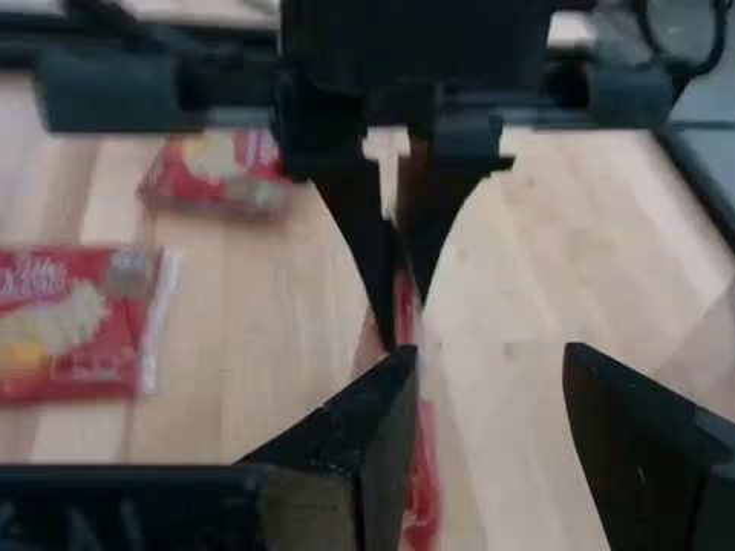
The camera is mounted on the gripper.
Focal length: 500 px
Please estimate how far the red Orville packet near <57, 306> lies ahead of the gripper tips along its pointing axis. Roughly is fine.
171 mm

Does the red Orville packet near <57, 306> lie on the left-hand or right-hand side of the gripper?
left

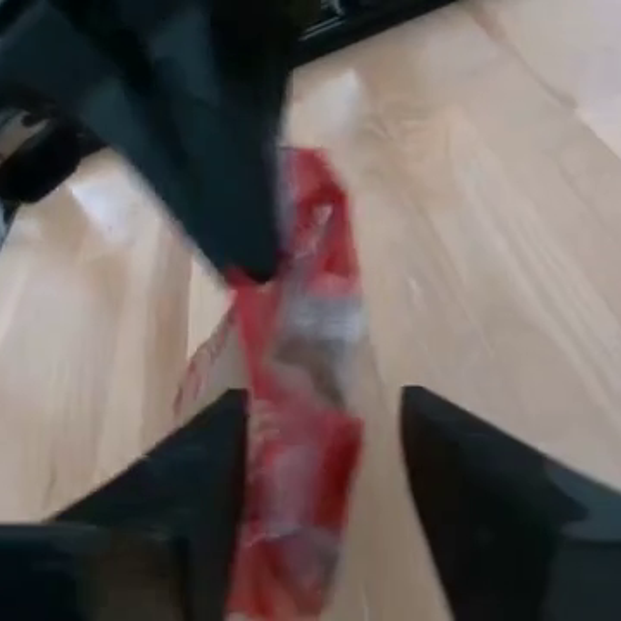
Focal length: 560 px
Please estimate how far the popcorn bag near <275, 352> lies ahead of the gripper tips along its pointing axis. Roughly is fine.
8 mm

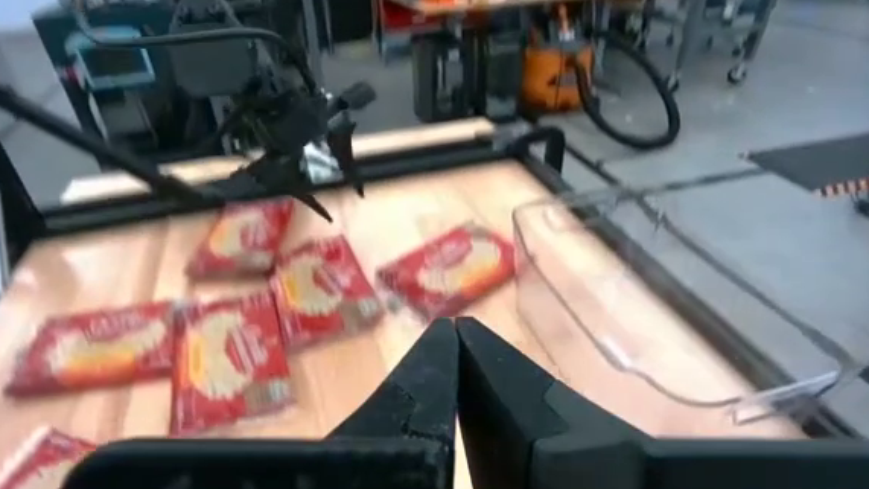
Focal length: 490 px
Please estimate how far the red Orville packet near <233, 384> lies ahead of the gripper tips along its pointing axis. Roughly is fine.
270 mm

